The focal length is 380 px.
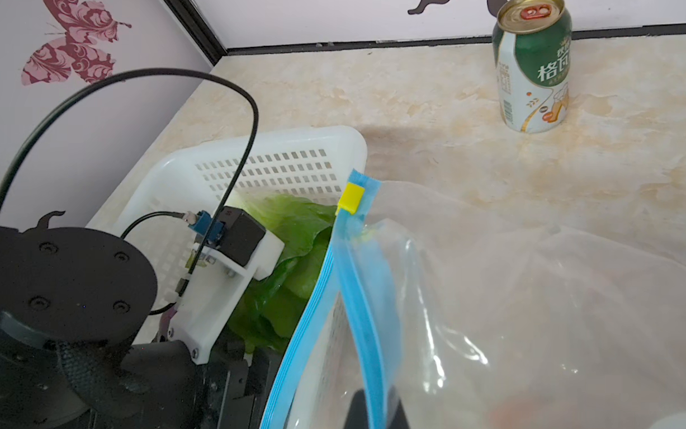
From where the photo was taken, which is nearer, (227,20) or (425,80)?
(425,80)

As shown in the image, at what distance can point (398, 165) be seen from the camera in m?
0.43

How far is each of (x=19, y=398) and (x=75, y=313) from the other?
3.7 centimetres

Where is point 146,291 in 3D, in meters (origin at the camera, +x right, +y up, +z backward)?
(-0.091, -0.033, -0.188)

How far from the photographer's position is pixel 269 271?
28.3 cm

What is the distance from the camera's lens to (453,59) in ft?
1.57

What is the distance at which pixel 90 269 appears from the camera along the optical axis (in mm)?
180

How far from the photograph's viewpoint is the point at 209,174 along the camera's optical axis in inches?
16.85

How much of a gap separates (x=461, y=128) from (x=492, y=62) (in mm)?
107

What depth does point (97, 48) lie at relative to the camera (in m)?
0.66

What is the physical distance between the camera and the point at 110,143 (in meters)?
0.70

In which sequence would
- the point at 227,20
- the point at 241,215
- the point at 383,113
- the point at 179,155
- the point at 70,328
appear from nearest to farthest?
the point at 70,328, the point at 241,215, the point at 179,155, the point at 383,113, the point at 227,20

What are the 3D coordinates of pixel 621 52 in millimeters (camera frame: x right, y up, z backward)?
(303, 165, -374)

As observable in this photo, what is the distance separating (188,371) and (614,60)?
0.48 metres

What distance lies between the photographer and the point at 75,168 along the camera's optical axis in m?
0.67

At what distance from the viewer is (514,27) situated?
0.30 metres

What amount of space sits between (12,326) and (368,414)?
14.2 centimetres

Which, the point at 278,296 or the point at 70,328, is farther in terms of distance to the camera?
the point at 278,296

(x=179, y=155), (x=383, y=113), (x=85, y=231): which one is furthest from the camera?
(x=383, y=113)

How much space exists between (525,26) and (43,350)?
0.36m

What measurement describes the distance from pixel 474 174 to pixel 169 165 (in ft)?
1.09

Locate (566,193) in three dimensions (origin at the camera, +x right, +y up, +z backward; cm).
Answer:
(20.3, 1.8, -32.4)

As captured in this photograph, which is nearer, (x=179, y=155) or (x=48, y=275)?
(x=48, y=275)
